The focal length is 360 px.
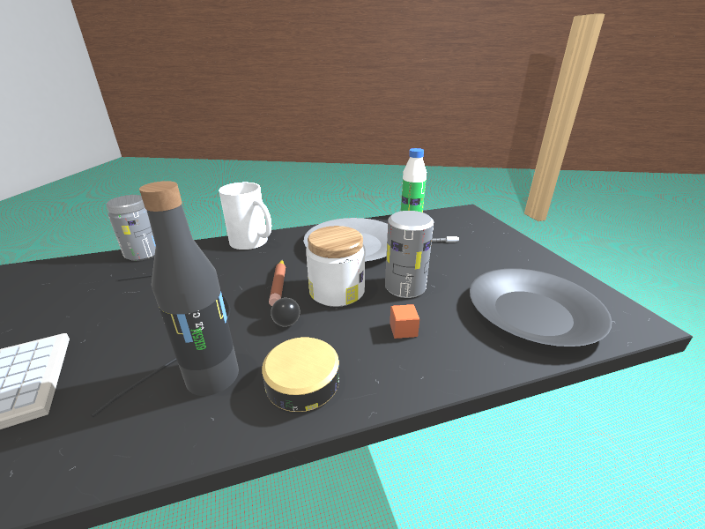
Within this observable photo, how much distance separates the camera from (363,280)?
0.548m

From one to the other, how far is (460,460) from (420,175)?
834 mm

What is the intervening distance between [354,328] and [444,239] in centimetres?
31.6

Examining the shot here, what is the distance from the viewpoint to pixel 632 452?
1.070 m

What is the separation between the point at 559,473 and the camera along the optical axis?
101.8 cm

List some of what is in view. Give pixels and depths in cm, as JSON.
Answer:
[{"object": "can", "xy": [300, 374], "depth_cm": 38.3}, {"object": "jar", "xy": [131, 227], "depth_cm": 62.8}, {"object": "ball", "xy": [285, 311], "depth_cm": 48.0}]

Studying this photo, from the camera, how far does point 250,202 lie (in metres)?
0.663

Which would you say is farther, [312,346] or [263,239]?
[263,239]

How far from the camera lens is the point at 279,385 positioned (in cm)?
37.0

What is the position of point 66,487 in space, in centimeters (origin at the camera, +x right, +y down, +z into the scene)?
(-25.3, 19.7, 31.8)

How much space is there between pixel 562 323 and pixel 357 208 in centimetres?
233.2

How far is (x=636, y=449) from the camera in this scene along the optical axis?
3.542 feet

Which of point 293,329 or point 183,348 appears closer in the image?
point 183,348

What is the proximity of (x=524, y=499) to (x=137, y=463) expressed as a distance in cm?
101.0

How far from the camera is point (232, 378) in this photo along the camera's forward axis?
0.415 meters

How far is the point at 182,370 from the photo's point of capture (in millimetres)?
390

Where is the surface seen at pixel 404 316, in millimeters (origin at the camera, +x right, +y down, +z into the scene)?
(67, 68, 470)

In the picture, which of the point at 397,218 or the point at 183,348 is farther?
the point at 397,218
